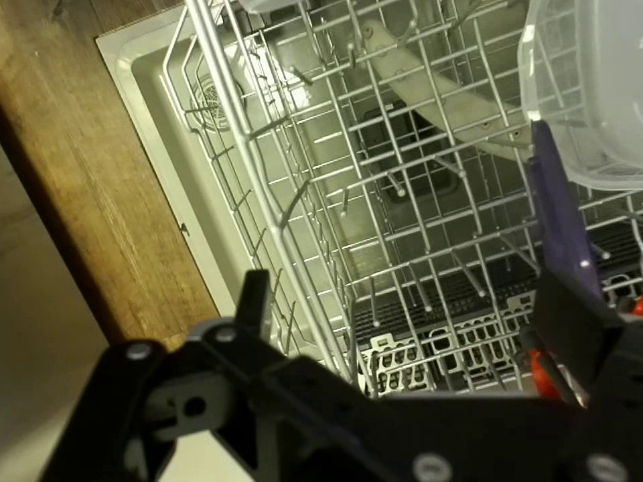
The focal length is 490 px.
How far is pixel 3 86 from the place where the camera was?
2.950ft

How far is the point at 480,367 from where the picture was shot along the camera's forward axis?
59.8 cm

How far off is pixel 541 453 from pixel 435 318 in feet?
1.811

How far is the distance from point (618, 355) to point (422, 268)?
2.263 ft

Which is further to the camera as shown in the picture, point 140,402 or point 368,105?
point 368,105

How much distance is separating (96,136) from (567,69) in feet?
2.830

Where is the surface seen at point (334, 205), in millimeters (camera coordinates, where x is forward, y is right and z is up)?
(761, 20, 54)

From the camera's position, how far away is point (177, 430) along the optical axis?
11.3cm

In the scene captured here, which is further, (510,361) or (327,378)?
(510,361)

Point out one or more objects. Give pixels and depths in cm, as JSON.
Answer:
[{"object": "purple lid", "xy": [560, 207], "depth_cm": 26.5}]

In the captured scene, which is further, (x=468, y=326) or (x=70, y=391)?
(x=70, y=391)

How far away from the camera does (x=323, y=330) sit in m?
0.281

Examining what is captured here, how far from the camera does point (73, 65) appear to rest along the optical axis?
88.9 centimetres

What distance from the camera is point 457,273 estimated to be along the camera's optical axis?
738mm

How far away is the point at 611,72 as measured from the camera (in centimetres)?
27.0

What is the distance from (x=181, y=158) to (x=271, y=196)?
53.1 centimetres

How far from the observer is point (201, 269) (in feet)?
2.580

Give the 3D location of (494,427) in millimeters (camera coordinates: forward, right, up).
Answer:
(89, 31, -34)
